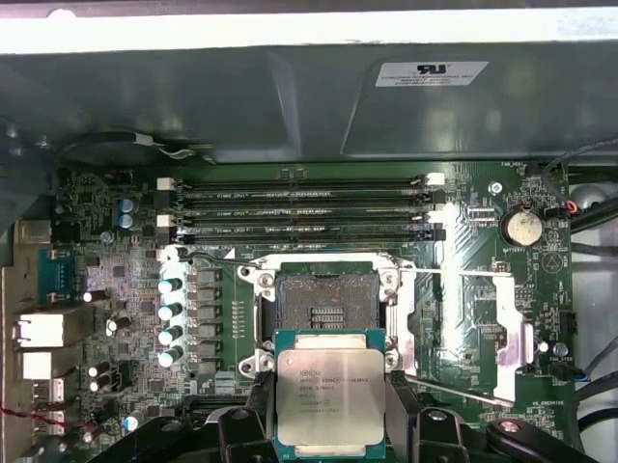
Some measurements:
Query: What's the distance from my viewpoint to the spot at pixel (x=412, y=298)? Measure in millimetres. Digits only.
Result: 219
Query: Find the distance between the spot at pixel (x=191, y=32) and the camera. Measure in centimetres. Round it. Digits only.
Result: 8
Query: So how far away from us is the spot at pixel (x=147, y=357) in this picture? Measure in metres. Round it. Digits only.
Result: 0.22
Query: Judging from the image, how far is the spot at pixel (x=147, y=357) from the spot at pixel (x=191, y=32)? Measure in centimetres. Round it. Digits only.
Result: 20
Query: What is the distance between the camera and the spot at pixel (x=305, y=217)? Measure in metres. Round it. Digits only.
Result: 0.22
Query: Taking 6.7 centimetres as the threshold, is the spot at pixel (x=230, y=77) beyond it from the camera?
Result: yes
